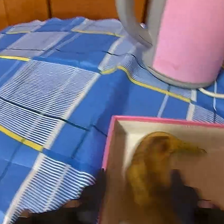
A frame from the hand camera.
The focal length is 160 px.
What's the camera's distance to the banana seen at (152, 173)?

Roughly 0.13 m.

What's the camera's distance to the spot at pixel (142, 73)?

Roughly 0.25 m.

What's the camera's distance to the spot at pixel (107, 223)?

Roughly 0.11 m.

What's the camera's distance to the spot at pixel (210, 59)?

Roughly 0.19 m.

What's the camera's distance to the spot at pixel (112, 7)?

Roughly 0.40 m.

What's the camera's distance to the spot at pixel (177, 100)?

Roughly 0.22 m.

